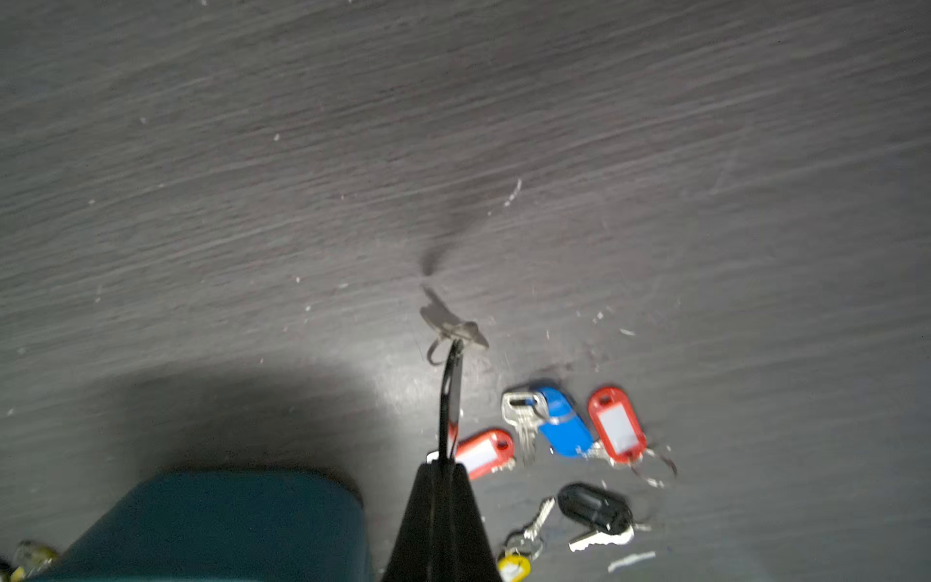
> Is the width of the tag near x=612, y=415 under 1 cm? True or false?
False
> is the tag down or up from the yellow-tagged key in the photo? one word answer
up
